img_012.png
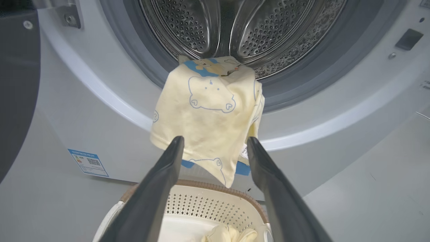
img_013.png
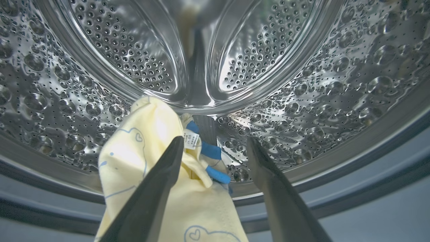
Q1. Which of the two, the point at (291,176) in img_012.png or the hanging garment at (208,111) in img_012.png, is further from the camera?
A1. the point at (291,176) in img_012.png

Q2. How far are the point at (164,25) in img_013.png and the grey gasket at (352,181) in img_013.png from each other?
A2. 34.3 cm

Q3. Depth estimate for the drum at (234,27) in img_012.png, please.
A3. 51.4 cm

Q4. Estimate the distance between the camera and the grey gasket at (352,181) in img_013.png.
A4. 12.4 cm

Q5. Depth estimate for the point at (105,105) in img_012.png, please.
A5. 24.3 cm

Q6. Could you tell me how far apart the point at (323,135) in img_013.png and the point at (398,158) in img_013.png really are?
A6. 15.8 cm

